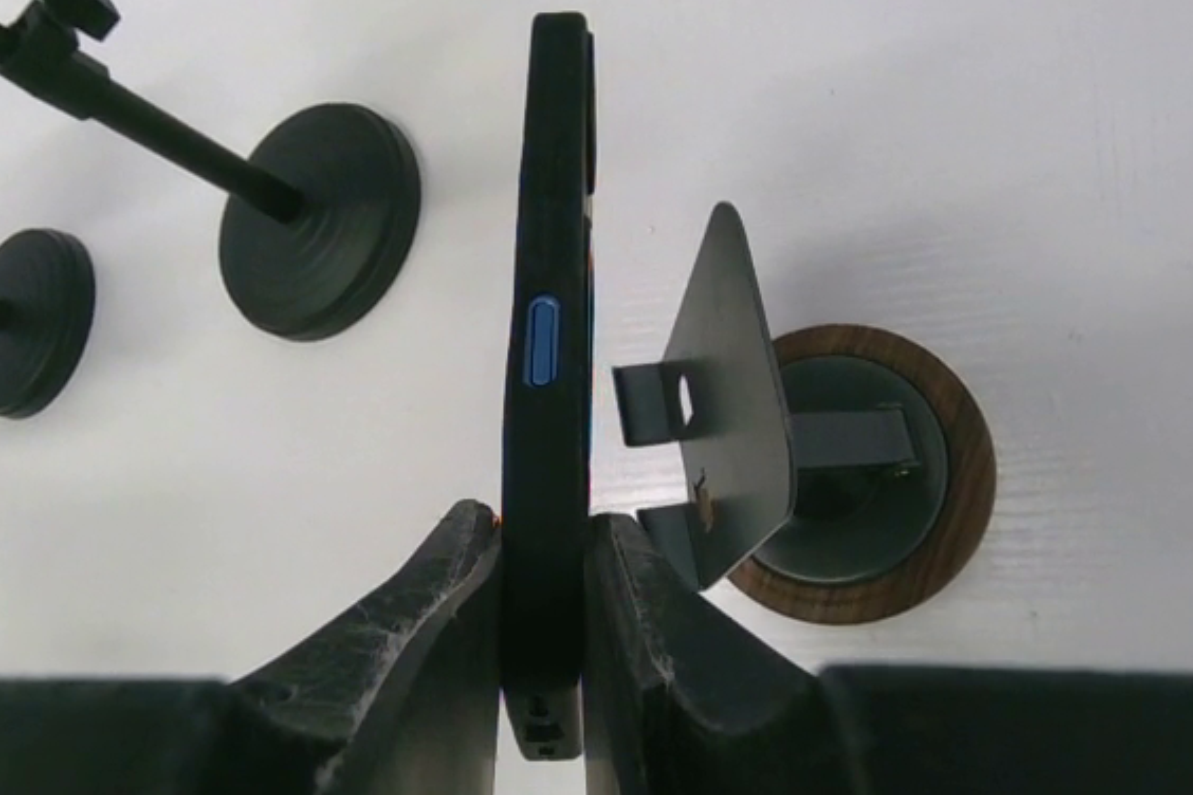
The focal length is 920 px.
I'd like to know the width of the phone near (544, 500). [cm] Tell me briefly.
The span of the phone near (544, 500) from edge to edge is 1.3 centimetres.
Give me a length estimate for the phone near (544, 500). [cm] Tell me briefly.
The maximum extent of the phone near (544, 500) is roughly 13.9 centimetres.
